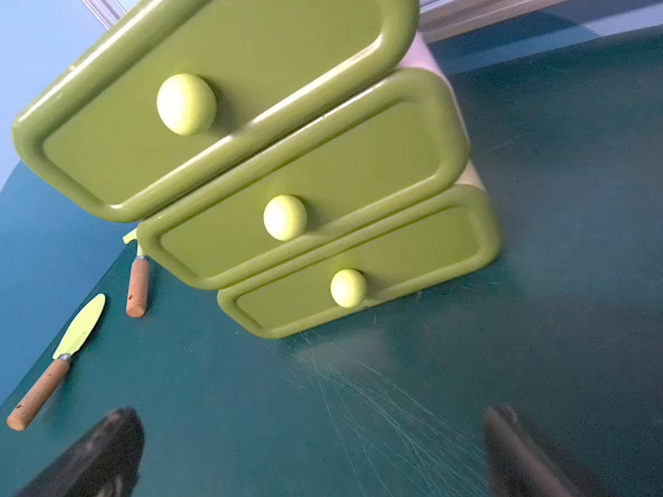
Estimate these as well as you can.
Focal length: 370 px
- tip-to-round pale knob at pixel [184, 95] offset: left 1.9 in, then up 2.7 in, then forward 3.6 in
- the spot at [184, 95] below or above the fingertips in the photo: above
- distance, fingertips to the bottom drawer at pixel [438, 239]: 6.3 in
